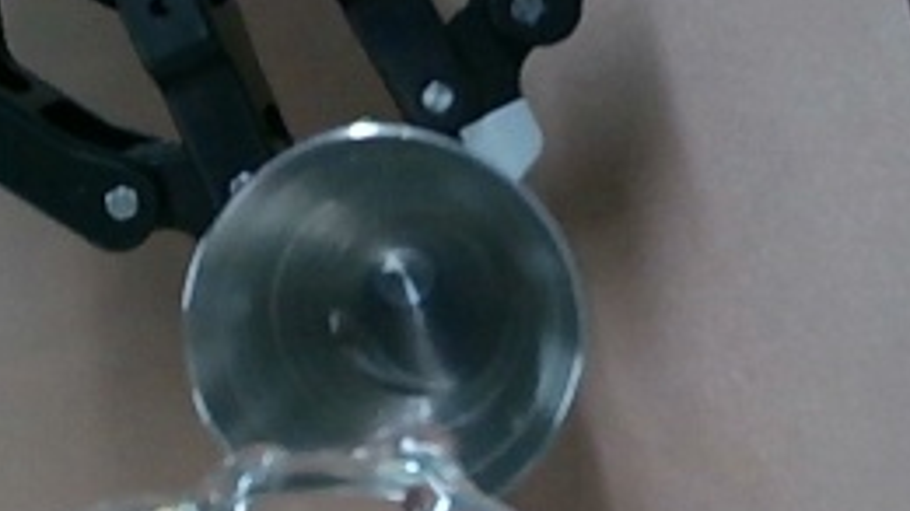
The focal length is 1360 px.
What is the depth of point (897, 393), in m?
0.255
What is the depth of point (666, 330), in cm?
27.4
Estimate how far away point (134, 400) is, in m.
0.315
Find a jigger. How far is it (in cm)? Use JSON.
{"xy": [383, 313], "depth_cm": 17.7}
